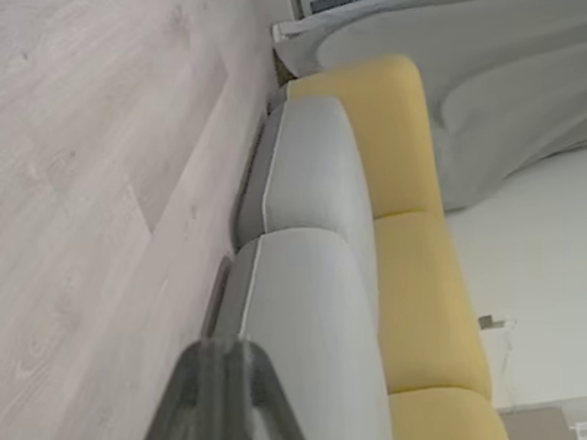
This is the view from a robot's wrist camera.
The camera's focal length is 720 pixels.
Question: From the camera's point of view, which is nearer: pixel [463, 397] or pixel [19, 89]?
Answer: pixel [19, 89]

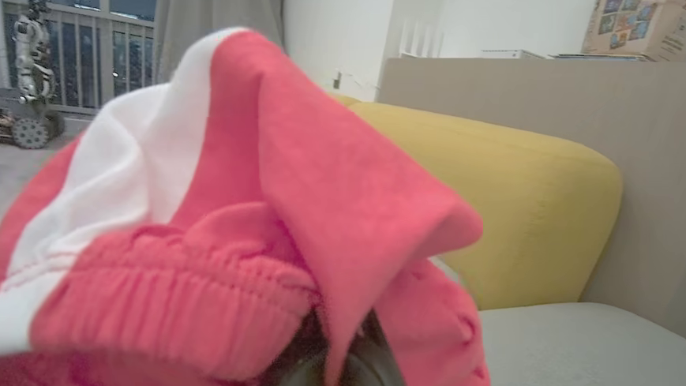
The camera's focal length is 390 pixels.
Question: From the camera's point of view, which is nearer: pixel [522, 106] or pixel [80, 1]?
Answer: pixel [522, 106]

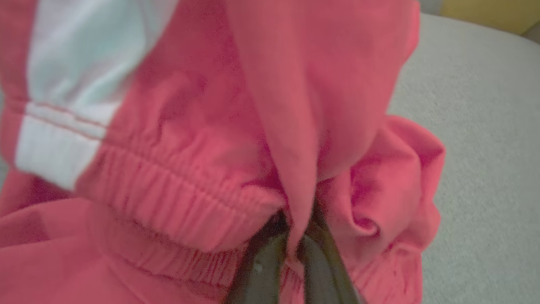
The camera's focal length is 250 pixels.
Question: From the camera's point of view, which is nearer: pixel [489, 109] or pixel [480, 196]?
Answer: pixel [480, 196]

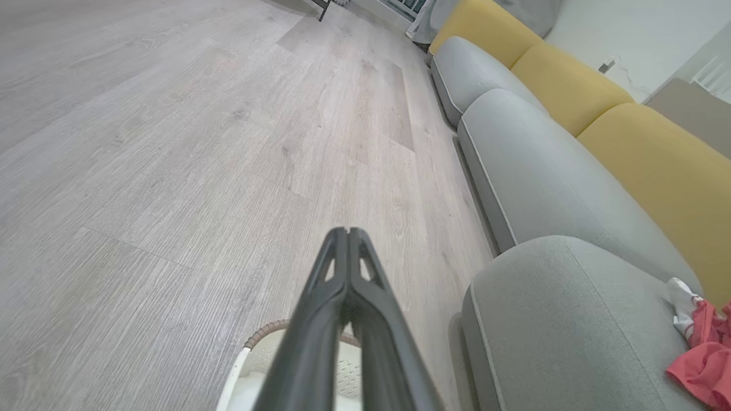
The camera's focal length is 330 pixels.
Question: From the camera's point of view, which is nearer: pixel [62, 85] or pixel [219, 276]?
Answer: pixel [219, 276]

